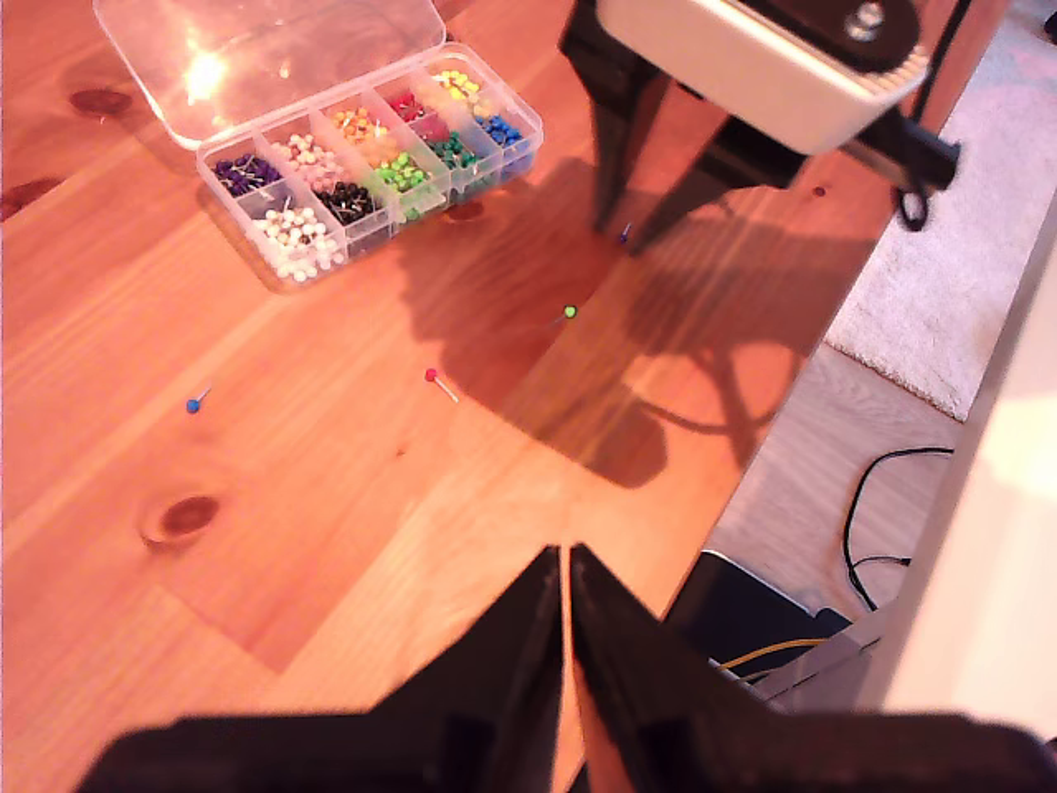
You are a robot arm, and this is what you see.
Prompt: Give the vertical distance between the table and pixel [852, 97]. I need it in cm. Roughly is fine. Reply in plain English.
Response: Measured up from the table, pixel [852, 97] is at 15 cm.

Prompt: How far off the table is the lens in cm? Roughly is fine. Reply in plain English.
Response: The camera is 24 cm above the table.

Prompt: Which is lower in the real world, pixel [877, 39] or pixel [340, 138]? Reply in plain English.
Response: The one that's lower is pixel [340, 138].

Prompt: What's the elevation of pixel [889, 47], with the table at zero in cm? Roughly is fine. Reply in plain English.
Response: Measured up from the table, pixel [889, 47] is at 16 cm.

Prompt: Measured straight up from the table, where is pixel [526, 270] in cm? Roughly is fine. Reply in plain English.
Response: Pixel [526, 270] is 0 cm above the table.

